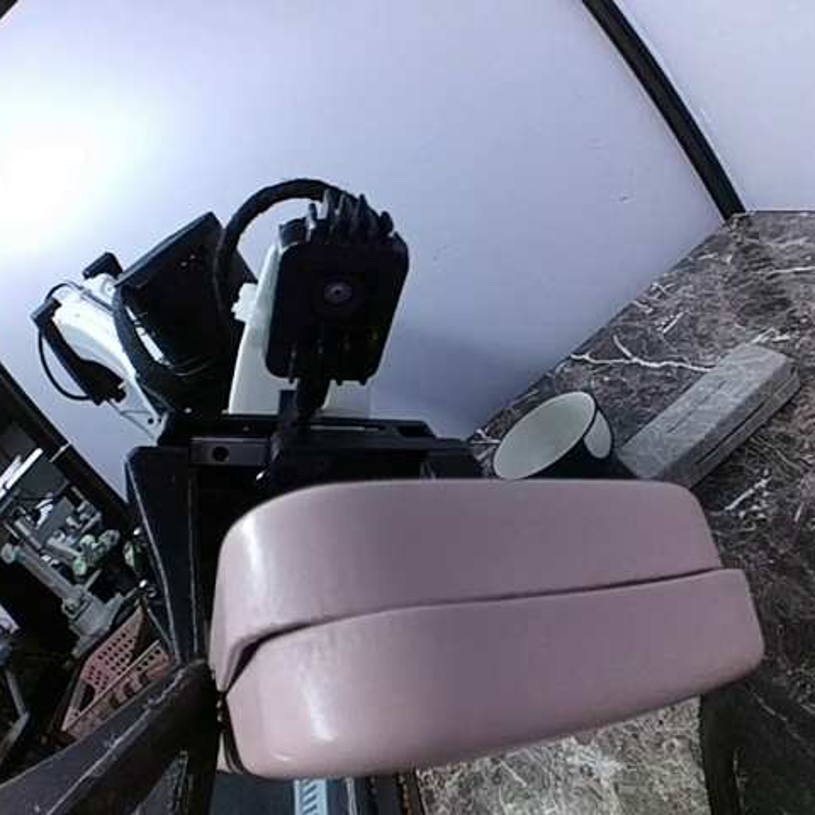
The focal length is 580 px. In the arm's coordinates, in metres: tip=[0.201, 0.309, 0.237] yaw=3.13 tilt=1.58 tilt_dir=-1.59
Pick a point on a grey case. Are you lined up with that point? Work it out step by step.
Grey case: at (710, 408)
Going straight down, the gripper lands: below the image
Offset right in the image: about 0.105 m
Offset up in the image: about 0.335 m
Image right, in the arm's axes = (cos(yaw), sin(yaw)) = (cos(3.13), sin(3.13)) = (-1.000, 0.012)
Image up, in the arm's axes = (-sin(yaw), cos(yaw)) = (-0.012, -1.000)
Move = offset right * image right + offset up * image up = 0.105 * (-1.000, 0.012) + 0.335 * (-0.012, -1.000) = (-0.109, -0.334) m
New position = tip + move = (0.201, 0.309) + (-0.109, -0.334) = (0.092, -0.025) m
Distance to move = sqrt((-0.109)^2 + (-0.334)^2) = 0.351 m
Lined up (within 0.02 m)? 0.351 >= 0.02, so no
